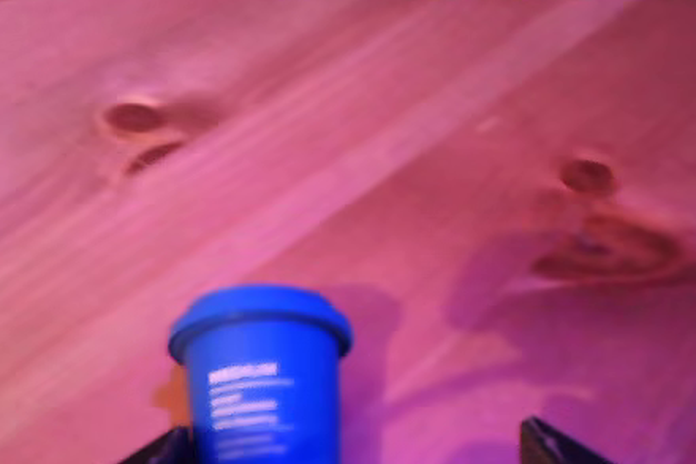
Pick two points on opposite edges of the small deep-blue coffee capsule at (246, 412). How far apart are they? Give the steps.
True size ≈ 2.8 cm
Edges: (189, 412), (339, 412)
Size in the image = 339 − 189 = 150 px
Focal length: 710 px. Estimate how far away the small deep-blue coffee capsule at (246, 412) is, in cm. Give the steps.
Distance from the camera = focal length × true size / size in the image = 710 × 2.8 / 150 = 13.3 cm
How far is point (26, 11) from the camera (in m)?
0.23
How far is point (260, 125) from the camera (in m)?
0.20
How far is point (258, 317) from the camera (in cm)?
12.9
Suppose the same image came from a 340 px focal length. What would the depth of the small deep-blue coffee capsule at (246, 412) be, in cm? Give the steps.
Distance from the camera = focal length × true size / size in the image = 340 × 2.8 / 150 = 6.3 cm
